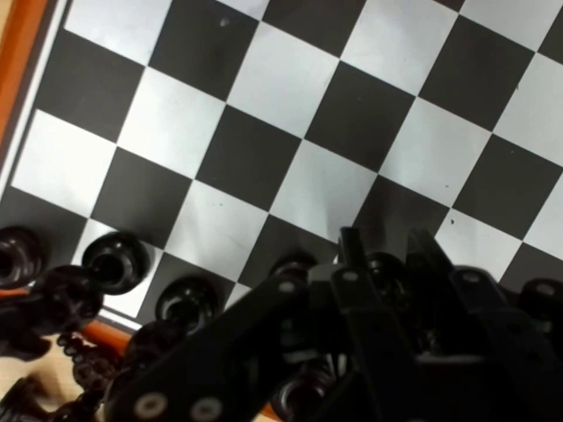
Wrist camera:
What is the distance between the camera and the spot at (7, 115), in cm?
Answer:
21.2
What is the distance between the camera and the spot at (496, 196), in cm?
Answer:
20.1
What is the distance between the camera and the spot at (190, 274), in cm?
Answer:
22.0
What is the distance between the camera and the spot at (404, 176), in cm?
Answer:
20.2
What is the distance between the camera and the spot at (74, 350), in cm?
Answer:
22.7
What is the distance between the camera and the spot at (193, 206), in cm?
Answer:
21.3
